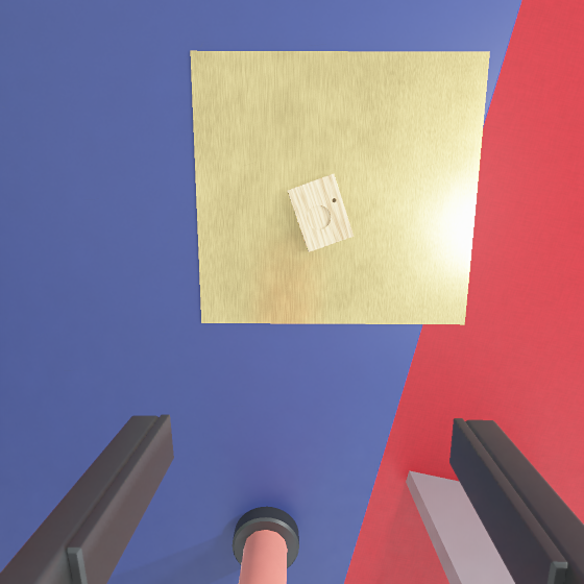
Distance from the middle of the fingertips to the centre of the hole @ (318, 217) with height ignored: 0.063 m
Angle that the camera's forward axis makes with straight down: 11°
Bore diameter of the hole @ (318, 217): 0.027 m
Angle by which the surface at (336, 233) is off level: 0°
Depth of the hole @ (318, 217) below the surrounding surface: 0.003 m
